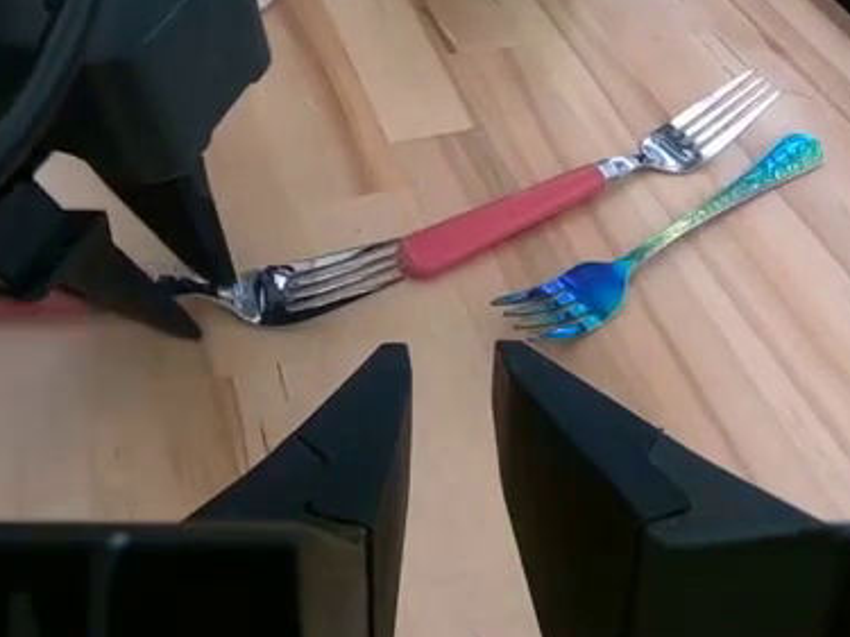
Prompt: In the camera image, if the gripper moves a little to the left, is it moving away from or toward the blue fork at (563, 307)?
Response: away from

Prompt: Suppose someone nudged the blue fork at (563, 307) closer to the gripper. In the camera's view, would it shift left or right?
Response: left

